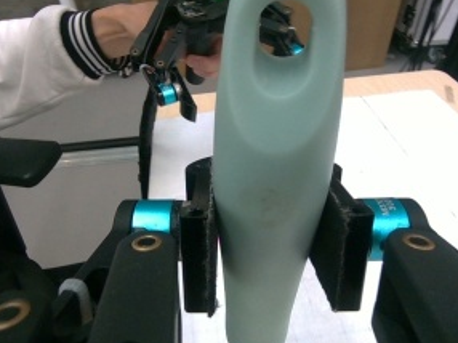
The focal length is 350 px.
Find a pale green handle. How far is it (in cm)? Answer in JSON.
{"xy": [279, 93], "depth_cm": 6.9}
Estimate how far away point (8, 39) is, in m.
0.378
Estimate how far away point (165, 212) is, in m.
0.088
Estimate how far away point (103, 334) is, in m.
0.050
